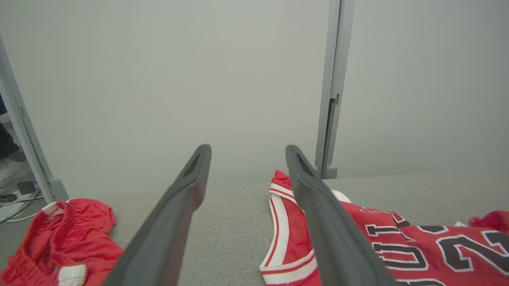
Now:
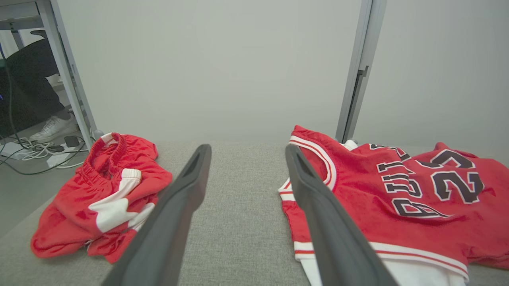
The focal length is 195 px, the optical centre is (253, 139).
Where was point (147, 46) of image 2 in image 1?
[107, 85]
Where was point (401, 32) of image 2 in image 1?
[367, 61]
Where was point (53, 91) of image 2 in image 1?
[4, 131]
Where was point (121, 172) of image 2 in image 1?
[59, 270]
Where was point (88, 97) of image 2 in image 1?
[40, 141]
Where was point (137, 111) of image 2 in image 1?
[99, 154]
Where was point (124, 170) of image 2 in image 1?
[62, 268]
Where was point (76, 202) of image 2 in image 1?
out of view
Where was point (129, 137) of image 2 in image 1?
[79, 202]
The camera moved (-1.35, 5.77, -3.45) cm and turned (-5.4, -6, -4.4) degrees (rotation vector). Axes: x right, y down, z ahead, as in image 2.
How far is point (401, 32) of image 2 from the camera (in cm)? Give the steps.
Match in image 1: (367, 61)
Lens distortion: too large to triangulate
Depth by eye ≈ 55.1 cm
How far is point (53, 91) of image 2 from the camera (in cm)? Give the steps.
Match in image 1: (4, 131)
Lens distortion: too large to triangulate
Depth by eye ≈ 124.1 cm
